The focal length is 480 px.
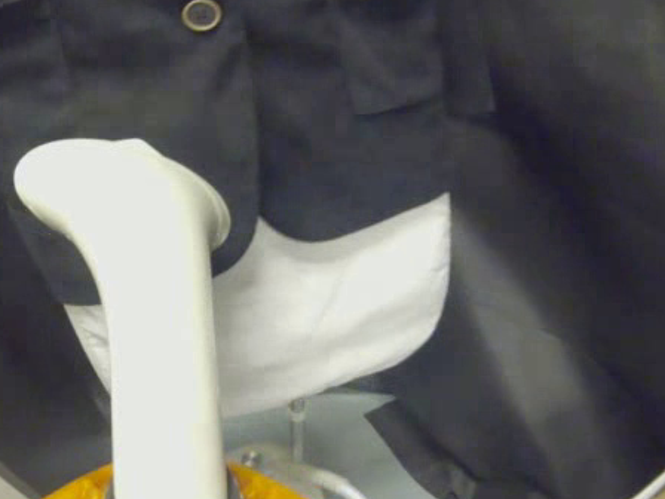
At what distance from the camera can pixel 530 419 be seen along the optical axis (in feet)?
2.736

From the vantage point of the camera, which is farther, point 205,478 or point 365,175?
point 365,175

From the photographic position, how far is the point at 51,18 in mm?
206

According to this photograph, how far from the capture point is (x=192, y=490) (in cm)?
10.4

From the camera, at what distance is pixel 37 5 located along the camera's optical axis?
0.651 feet

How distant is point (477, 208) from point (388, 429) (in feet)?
2.114

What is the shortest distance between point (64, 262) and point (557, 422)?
874mm

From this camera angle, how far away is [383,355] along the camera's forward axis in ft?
1.448

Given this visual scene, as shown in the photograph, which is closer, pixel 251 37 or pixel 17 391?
pixel 251 37

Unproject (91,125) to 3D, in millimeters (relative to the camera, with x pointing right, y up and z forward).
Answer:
(-135, 86, 244)

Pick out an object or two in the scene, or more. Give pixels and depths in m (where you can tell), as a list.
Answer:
- jacket (169, 17): 0.238 m
- thin metal stand (297, 428)
- white mannequin torso (333, 305): 0.381 m
- garment steamer (156, 374): 0.120 m

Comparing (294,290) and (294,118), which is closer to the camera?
(294,118)

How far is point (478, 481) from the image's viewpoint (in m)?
0.936

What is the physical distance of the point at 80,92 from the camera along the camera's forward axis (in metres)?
0.234

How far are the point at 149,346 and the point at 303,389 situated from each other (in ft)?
1.041

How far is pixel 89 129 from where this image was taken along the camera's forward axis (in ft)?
0.801

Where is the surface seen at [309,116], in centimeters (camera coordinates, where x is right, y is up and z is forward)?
(-1.1, 10.0, 30.8)

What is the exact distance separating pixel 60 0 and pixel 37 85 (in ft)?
0.201
